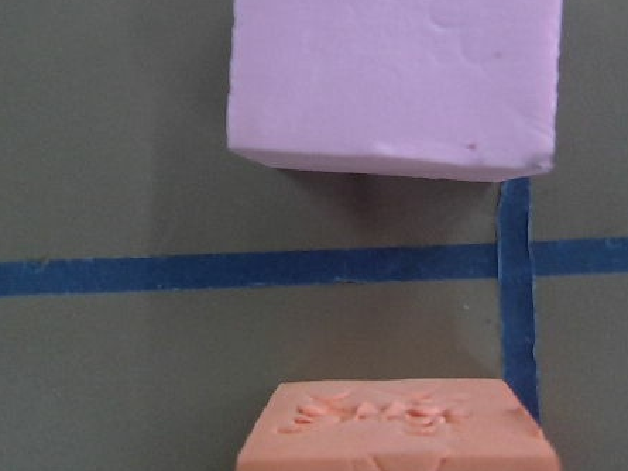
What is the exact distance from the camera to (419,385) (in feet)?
0.59

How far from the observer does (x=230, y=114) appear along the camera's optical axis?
0.13 m

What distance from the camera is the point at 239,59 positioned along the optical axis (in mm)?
126

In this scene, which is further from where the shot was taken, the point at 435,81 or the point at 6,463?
the point at 6,463

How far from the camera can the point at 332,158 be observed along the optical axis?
0.428 ft

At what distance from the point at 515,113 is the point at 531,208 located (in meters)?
0.07

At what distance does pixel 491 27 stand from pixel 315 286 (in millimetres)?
91

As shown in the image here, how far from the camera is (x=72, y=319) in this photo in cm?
19.3

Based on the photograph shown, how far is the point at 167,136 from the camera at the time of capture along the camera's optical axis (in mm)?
188

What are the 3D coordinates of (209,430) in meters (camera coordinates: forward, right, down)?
(0.191, -0.029, 0.055)

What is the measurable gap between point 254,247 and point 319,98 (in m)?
0.07

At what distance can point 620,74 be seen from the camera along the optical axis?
0.582ft

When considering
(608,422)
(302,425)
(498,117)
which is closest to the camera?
(498,117)

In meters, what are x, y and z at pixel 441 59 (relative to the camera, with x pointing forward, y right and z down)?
(0.123, 0.024, -0.034)

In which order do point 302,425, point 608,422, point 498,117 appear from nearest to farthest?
point 498,117, point 302,425, point 608,422

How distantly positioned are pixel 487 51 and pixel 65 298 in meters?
0.14

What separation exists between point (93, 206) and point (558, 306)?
0.13 m

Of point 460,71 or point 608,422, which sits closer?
point 460,71

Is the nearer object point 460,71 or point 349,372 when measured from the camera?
point 460,71

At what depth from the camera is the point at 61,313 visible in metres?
0.19

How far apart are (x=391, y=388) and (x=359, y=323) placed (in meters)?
0.02

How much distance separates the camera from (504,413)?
0.15 metres

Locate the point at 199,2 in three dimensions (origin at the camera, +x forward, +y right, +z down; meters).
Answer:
(0.185, -0.033, -0.067)
